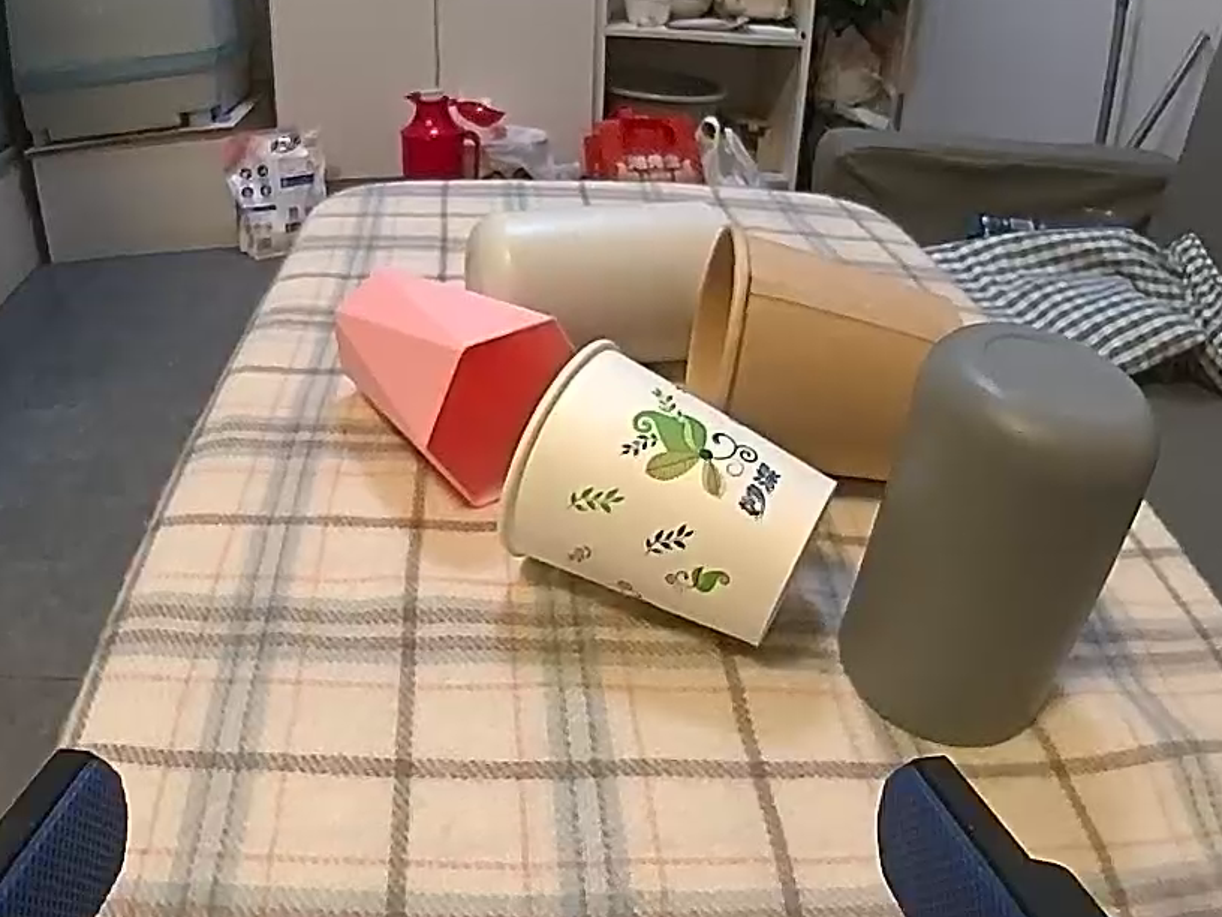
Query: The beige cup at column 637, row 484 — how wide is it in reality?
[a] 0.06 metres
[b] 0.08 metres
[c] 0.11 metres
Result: [a] 0.06 metres
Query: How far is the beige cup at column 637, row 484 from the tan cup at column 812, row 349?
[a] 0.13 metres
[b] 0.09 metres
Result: [b] 0.09 metres
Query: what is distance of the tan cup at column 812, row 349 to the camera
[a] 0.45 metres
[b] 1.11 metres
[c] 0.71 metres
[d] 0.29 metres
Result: [d] 0.29 metres
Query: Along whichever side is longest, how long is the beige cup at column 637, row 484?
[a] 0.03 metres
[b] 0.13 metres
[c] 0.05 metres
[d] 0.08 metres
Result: [d] 0.08 metres
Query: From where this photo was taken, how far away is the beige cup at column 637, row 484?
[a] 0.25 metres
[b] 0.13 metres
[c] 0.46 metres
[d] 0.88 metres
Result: [a] 0.25 metres
